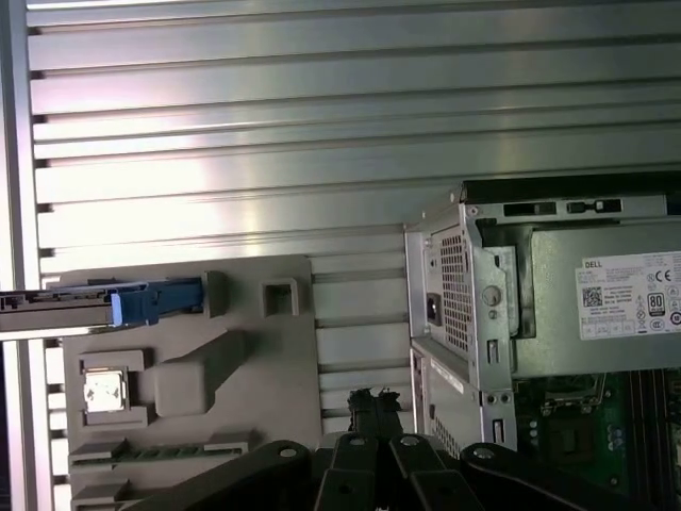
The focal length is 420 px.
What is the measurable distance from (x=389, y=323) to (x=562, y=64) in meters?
0.28

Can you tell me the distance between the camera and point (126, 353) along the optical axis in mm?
349

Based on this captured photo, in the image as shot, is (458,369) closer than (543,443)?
Yes

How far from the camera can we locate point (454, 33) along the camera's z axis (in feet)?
1.24

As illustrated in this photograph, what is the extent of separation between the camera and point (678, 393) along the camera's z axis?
35.5cm

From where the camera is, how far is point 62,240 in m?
0.37

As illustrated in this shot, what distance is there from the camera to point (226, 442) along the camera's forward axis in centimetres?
34.1

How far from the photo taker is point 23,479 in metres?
0.36

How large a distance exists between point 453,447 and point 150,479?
26.4 centimetres

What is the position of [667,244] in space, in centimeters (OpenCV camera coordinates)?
(17.2, -0.9, 21.9)

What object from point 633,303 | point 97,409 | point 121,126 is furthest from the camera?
point 121,126

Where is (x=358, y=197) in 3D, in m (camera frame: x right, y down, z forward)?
(0.016, -0.056, 0.374)

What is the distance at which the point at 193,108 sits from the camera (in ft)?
1.22

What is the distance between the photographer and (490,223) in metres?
0.21

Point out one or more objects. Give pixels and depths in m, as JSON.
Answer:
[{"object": "disk", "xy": [53, 317], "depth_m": 0.215}, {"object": "case", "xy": [458, 309], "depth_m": 0.275}, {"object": "holder", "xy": [246, 415], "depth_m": 0.362}]

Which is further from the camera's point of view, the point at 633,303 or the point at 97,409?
the point at 97,409

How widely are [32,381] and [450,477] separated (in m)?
0.40

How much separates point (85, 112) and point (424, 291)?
337 mm
